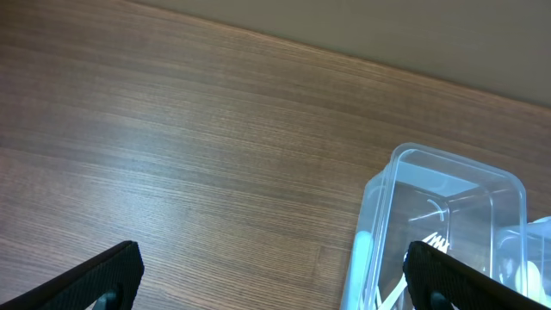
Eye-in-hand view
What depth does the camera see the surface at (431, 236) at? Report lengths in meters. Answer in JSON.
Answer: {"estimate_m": 0.347}
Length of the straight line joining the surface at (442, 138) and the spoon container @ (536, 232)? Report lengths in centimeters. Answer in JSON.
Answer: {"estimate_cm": 15.5}
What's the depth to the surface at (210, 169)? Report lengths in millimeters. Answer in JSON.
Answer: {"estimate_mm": 360}
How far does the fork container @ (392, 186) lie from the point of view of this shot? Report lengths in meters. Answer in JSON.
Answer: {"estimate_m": 0.267}
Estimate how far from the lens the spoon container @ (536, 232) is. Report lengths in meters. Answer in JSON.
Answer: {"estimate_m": 0.338}
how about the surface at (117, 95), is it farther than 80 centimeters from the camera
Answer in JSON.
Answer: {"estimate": false}
